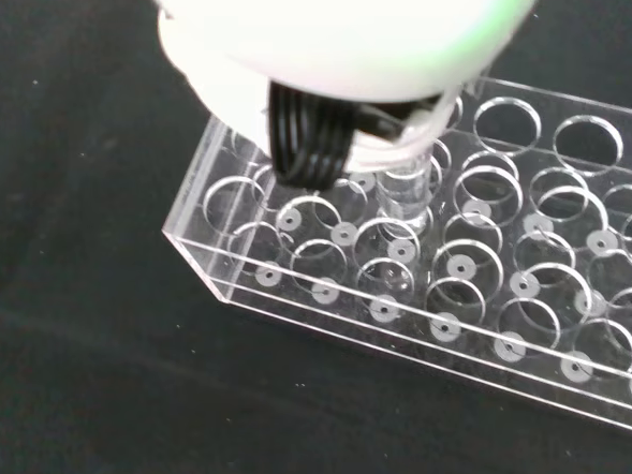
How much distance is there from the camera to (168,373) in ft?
0.833

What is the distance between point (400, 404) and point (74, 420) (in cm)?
12.4

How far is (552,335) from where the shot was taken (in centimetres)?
24.5

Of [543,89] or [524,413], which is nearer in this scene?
[524,413]

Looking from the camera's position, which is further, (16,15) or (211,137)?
(16,15)

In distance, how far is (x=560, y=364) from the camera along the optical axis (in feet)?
0.791

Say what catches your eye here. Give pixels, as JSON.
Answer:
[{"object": "tube", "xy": [405, 191]}]

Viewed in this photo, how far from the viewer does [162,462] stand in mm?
242

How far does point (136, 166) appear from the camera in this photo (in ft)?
0.947

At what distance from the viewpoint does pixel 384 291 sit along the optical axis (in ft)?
0.840

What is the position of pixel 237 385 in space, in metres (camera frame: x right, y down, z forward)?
(-0.030, 0.057, 0.250)

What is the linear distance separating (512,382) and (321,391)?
0.230ft

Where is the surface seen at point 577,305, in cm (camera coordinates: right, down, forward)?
(9.8, 2.6, 24.8)

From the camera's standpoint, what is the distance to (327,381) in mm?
248

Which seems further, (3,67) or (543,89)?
(3,67)

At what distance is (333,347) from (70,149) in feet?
0.487

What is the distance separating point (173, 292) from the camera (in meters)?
0.266
